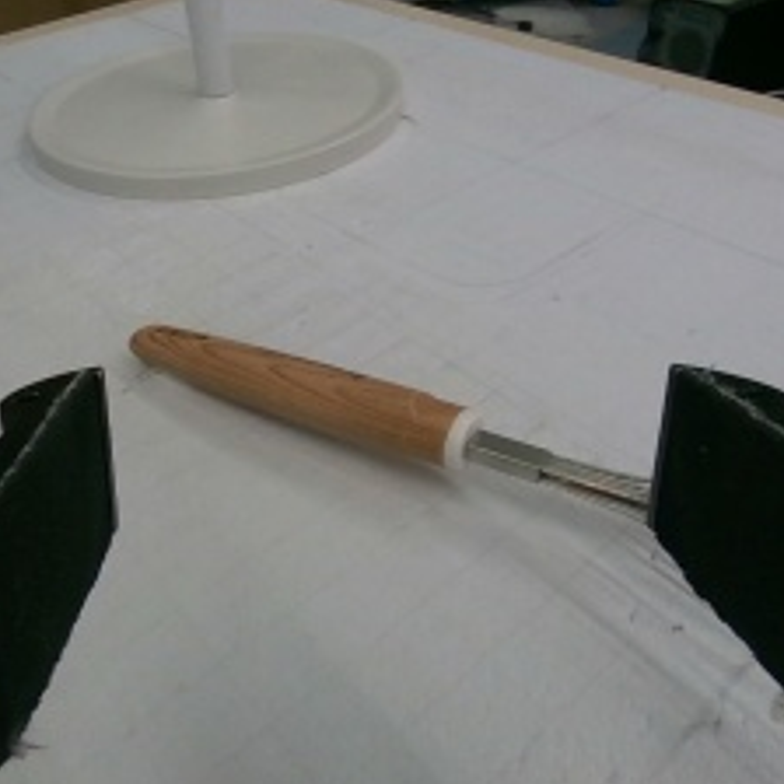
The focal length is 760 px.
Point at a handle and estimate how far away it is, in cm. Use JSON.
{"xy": [379, 414], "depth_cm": 20.9}
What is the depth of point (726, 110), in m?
0.387
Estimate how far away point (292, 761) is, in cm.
15.8
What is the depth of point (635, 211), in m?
0.319
